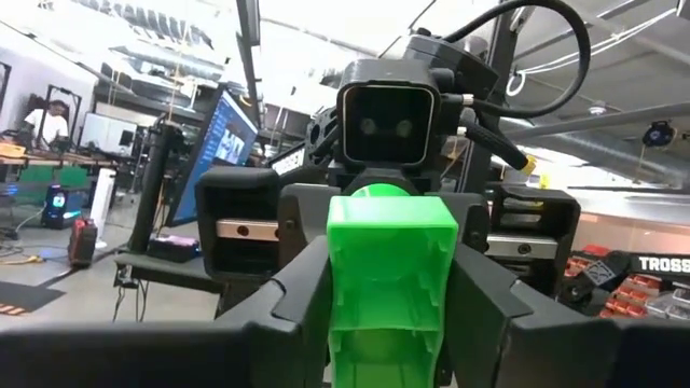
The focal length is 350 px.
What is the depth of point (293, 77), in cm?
450.3
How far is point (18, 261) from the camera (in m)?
3.153
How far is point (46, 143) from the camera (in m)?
4.099
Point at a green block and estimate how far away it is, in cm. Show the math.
Location: (391, 232)
Opposite edges: (333, 286), (445, 286)
Apparent span = 445 - 333 = 112 px
Actual span ≈ 2.8 cm
Depth = focal length * actual span / apparent span = 350 * 2.8 / 112 = 8.7 cm
